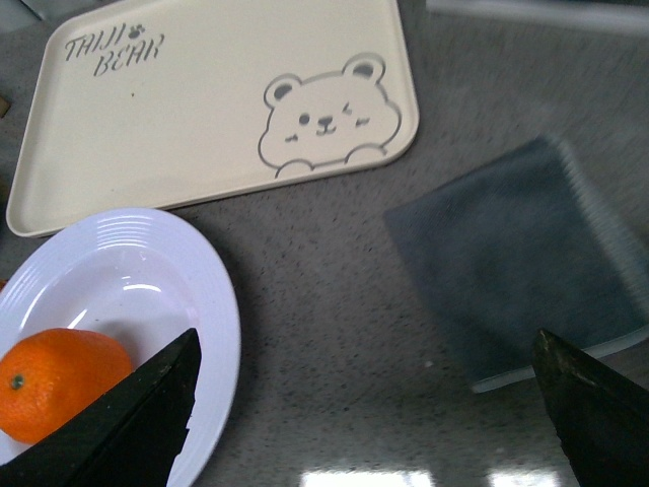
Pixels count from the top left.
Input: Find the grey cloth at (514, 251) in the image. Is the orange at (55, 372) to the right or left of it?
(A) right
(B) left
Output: (B) left
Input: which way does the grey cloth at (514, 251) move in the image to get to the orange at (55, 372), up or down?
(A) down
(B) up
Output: (A) down
